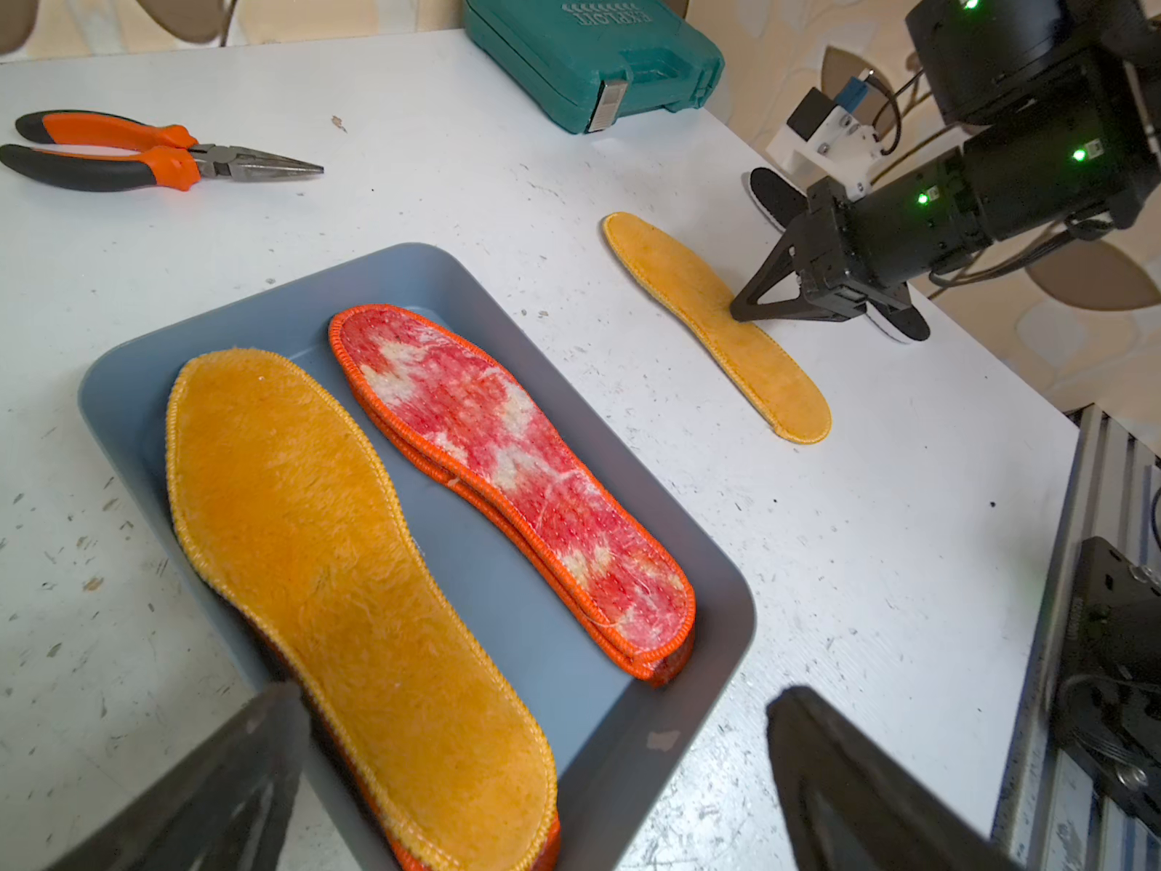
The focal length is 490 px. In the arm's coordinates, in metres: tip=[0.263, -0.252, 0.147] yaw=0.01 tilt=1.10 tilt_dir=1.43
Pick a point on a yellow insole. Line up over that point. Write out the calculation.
Yellow insole: at (666, 267)
Spot straight below the gripper: (458, 750)
Offset right in the image ≈ 0.142 m
Offset up in the image ≈ 0.321 m
Image right, in the arm's axes = (cos(yaw), sin(yaw)) = (cos(0.01), sin(0.01)) = (1.000, 0.010)
Image up, in the arm's axes = (-sin(yaw), cos(yaw)) = (-0.010, 1.000)
Move = offset right × image right + offset up × image up = 0.142 × (1.000, 0.010) + 0.321 × (-0.010, 1.000) = (0.139, 0.322) m
Goal = tip + move = (0.263, -0.252) + (0.139, 0.322) = (0.402, 0.070) m
Length of the move = √(0.139² + 0.322²) = 0.351 m
Lined up before the move (within 0.02 m)? 0.351 ≥ 0.02, so no
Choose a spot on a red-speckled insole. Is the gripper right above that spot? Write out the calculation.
Red-speckled insole: at (433, 389)
Spot straight below the gripper: (458, 750)
Offset right in the image ≈ -0.028 m
Offset up in the image ≈ 0.154 m
Image right, in the arm's axes = (cos(yaw), sin(yaw)) = (cos(0.01), sin(0.01)) = (1.000, 0.010)
Image up, in the arm's axes = (-sin(yaw), cos(yaw)) = (-0.010, 1.000)
Move = offset right × image right + offset up × image up = -0.028 × (1.000, 0.010) + 0.154 × (-0.010, 1.000) = (-0.030, 0.154) m
Goal = tip + move = (0.263, -0.252) + (-0.030, 0.154) = (0.233, -0.098) m
Length of the move = √((-0.030)² + 0.154²) = 0.157 m
Lined up (within 0.02 m)? 0.157 ≥ 0.02, so no
